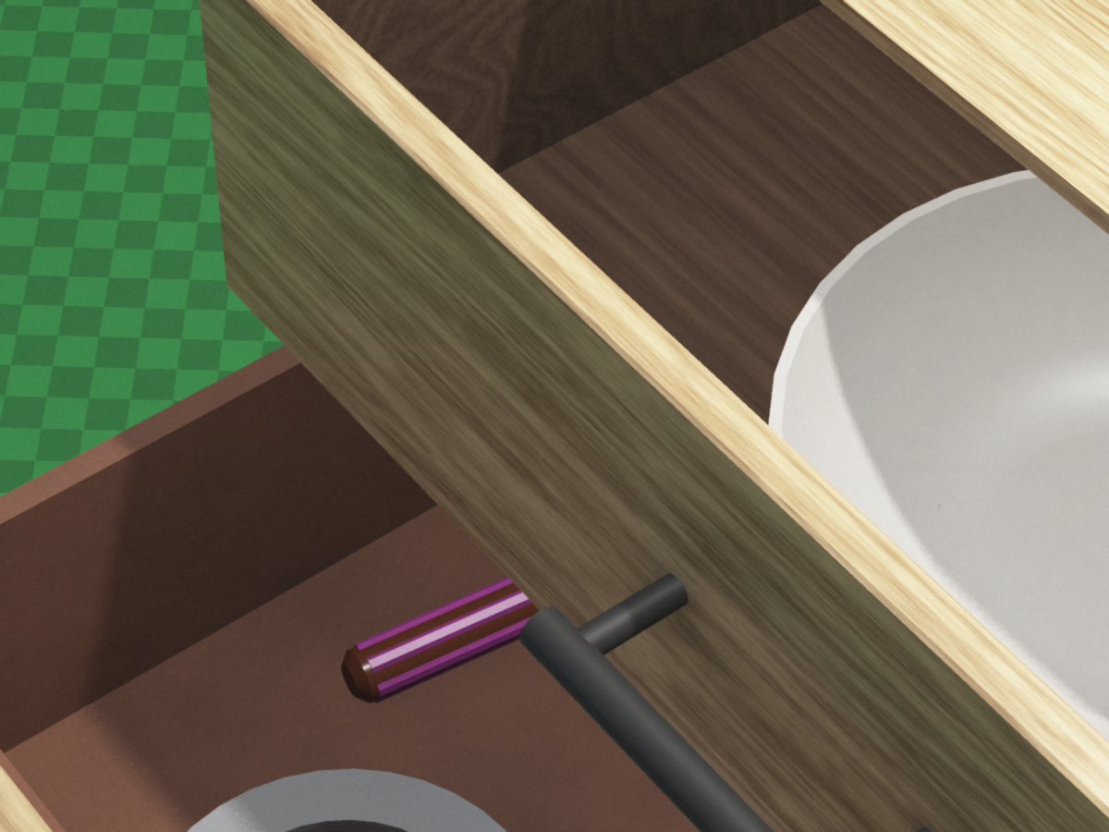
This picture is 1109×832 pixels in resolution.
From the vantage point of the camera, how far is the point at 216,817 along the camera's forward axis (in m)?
0.83

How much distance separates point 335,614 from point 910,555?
8.48 inches

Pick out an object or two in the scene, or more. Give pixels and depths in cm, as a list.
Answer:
- screwdriver [436, 642]: 87.8 cm

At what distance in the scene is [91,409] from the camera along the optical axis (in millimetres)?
1131

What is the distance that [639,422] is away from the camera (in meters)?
0.66

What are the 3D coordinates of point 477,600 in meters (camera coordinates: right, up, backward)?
(-0.022, -0.052, -0.887)

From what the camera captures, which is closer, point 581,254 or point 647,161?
point 581,254

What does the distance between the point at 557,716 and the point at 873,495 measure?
0.16 meters

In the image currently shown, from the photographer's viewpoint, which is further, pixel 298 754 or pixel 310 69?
pixel 298 754

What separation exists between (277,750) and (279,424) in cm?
9.2

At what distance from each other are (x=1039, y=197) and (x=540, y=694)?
209mm

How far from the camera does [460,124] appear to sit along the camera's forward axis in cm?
82.5

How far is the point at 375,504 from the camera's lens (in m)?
0.91

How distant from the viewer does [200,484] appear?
2.790 feet

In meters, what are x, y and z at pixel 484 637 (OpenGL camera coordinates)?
(-0.020, -0.063, -0.884)

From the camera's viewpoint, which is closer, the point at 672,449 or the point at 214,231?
the point at 672,449

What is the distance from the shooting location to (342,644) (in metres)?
0.90

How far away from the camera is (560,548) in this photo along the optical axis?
72.3 centimetres
